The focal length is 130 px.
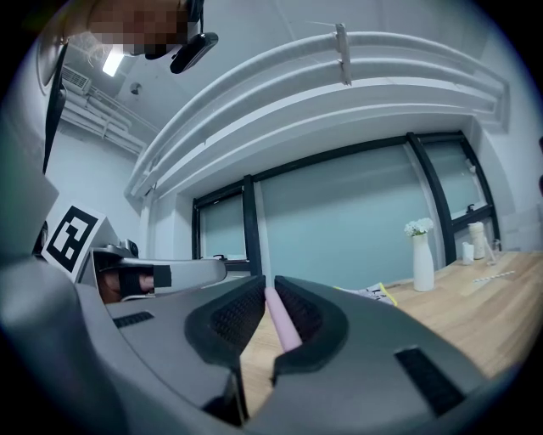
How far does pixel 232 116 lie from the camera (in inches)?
30.11

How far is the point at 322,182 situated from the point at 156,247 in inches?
85.64

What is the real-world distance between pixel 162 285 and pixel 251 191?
1.159 meters

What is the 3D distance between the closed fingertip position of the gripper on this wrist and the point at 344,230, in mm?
940

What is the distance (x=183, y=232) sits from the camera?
52.06 inches

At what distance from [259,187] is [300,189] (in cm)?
41.7

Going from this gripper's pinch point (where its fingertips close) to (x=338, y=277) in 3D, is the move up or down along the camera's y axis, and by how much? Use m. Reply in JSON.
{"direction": "down", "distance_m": 0.412}

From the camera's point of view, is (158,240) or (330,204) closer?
(330,204)

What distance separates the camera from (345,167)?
0.953 m

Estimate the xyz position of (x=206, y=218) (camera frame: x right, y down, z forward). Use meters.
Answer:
(-0.827, 0.055, 1.470)

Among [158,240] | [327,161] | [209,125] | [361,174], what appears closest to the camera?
[209,125]

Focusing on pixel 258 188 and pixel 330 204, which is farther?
pixel 258 188

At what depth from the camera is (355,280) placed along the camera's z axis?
0.778 meters

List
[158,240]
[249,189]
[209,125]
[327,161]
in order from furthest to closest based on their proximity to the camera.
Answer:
[158,240], [249,189], [327,161], [209,125]

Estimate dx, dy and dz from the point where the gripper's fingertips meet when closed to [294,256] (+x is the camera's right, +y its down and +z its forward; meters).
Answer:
(0.176, 0.282, 0.884)

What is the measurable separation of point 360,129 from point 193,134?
1.283m

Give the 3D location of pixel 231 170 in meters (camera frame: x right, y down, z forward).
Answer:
(-0.389, -0.402, 1.105)

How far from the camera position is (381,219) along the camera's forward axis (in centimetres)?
78.0

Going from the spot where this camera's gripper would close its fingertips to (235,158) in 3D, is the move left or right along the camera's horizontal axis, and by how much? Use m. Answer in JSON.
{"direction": "left", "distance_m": 0.320}

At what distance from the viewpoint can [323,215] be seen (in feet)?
3.153

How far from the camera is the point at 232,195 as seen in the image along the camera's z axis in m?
1.307

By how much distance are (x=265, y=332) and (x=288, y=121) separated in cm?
124.5

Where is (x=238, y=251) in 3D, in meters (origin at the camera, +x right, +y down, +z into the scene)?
(-0.341, 0.366, 1.197)

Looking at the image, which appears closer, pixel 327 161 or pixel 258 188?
pixel 327 161

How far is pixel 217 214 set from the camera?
54.91 inches

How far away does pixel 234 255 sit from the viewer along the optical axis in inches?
47.65

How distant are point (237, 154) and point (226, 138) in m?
0.175
